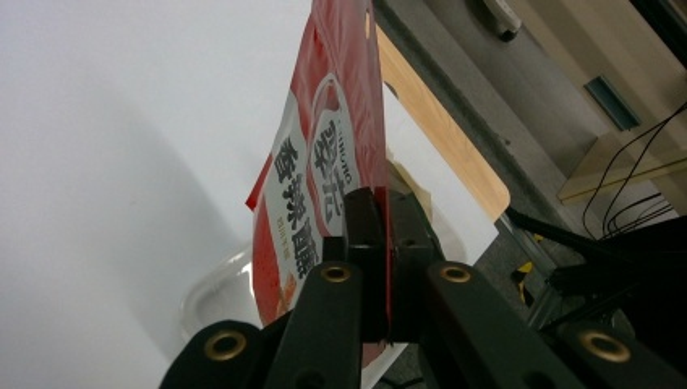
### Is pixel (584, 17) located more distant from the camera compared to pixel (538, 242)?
no

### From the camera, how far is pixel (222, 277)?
roughly 33.0 centimetres

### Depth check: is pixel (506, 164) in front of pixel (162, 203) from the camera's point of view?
no

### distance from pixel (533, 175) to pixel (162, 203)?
roughly 151.9 centimetres

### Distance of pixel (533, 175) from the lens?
roughly 148.8 centimetres

